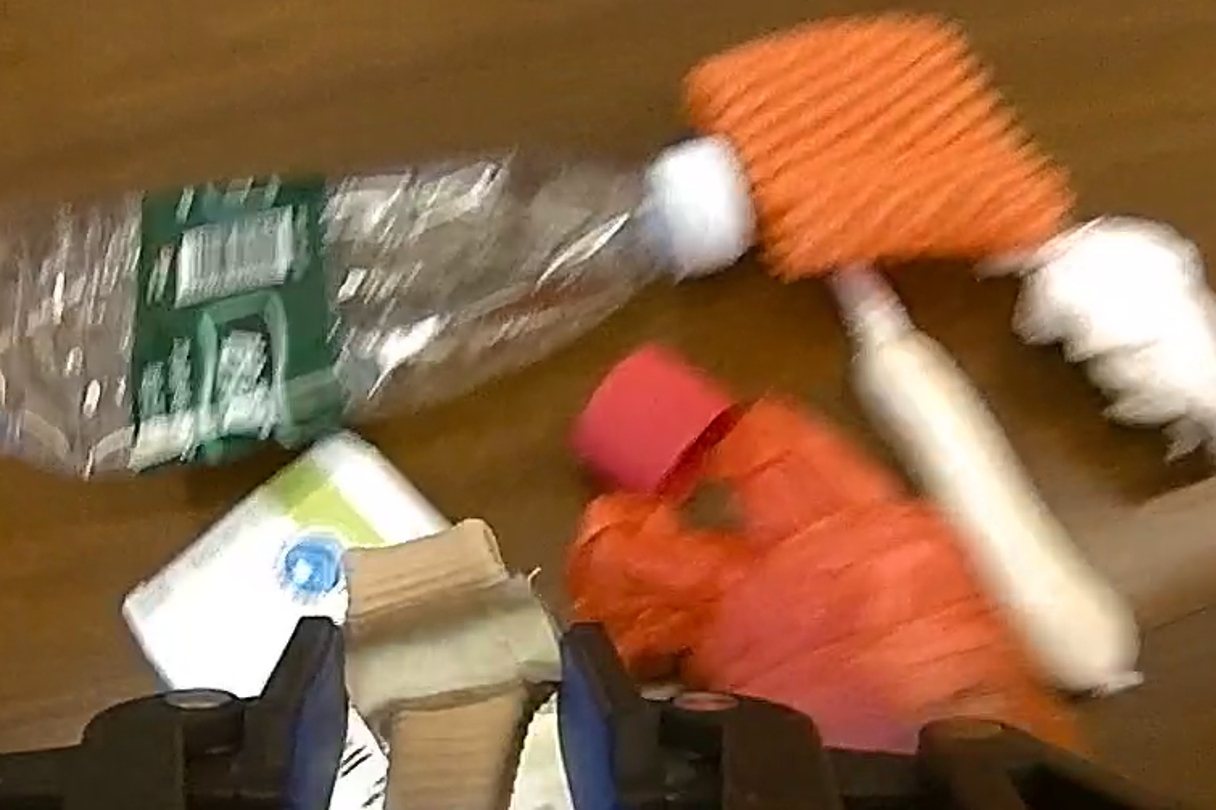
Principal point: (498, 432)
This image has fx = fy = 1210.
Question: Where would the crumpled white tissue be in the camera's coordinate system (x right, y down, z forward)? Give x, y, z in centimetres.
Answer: (17.2, -0.5, 27.8)

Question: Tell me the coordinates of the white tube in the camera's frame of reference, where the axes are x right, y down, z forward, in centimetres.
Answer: (12.5, 3.2, 28.1)

